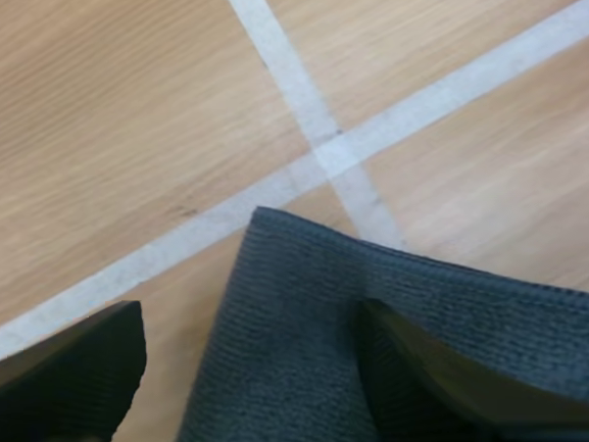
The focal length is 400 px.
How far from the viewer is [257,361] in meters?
0.122

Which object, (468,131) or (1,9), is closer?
(468,131)

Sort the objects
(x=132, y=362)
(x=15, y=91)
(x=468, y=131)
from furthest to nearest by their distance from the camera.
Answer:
(x=15, y=91), (x=468, y=131), (x=132, y=362)

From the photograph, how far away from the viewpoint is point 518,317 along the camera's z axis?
0.113 metres

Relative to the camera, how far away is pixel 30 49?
0.521 feet

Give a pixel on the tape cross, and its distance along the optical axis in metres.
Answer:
[314,153], 0.138 metres

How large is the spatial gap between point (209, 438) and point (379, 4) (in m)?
0.156

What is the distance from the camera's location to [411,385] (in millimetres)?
77

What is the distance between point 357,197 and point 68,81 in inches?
4.81

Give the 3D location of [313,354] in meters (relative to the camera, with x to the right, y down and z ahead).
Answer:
(0.006, 0.041, 0.121)

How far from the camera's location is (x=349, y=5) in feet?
0.465

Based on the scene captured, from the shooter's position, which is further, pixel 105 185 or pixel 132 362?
pixel 105 185

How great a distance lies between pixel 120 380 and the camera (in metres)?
0.102

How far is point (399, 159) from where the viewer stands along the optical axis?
13.3cm

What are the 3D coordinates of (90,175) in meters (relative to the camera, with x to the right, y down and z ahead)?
(-0.077, -0.017, 0.149)

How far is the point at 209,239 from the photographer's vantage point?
14.0cm
